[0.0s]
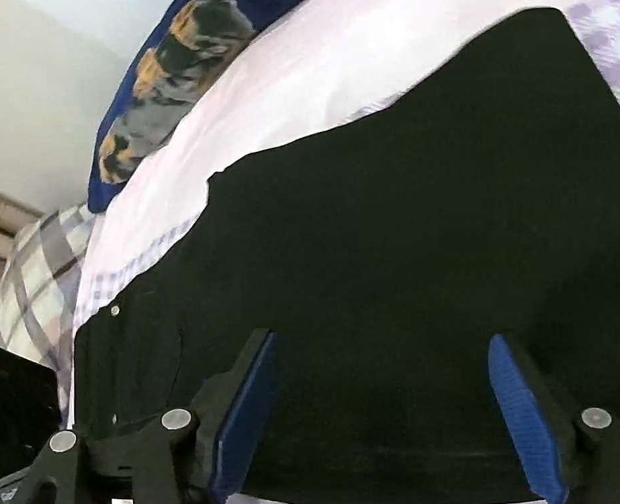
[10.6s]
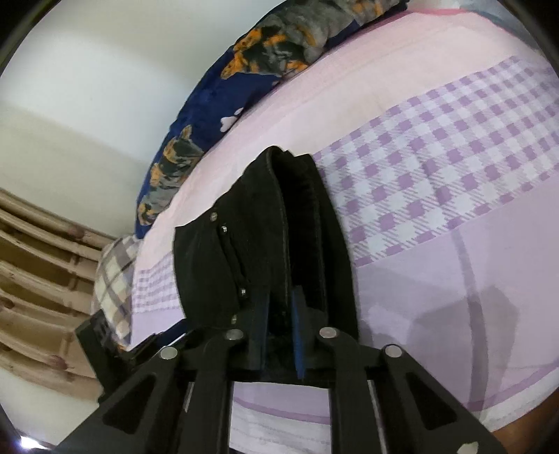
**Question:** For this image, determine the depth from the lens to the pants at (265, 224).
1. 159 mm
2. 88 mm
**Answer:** 1.

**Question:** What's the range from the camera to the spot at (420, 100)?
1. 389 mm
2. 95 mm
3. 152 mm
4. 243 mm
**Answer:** 3.

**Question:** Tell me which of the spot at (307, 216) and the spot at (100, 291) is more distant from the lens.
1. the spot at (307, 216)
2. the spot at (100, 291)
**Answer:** 2.

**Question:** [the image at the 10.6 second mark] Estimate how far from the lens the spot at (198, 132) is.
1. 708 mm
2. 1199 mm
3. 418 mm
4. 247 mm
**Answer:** 3.

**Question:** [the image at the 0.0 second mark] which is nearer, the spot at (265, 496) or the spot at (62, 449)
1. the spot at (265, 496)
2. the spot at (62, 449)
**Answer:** 2.

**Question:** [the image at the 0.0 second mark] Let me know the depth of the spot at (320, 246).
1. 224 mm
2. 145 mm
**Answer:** 1.

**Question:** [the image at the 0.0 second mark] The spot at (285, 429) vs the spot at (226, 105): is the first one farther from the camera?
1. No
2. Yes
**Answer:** 1.

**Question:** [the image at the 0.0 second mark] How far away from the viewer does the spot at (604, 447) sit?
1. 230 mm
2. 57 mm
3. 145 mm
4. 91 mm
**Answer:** 2.

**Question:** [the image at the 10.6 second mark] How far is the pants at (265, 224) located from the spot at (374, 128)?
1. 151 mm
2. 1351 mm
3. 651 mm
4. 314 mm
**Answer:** 1.

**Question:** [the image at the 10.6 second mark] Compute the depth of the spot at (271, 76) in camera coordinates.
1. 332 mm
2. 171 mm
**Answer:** 1.

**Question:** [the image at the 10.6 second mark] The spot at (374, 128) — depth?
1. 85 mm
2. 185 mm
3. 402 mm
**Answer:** 2.

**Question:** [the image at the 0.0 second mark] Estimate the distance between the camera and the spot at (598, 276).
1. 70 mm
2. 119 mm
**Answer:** 2.

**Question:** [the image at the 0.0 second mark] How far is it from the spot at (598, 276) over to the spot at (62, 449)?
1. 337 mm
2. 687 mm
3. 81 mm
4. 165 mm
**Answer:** 4.

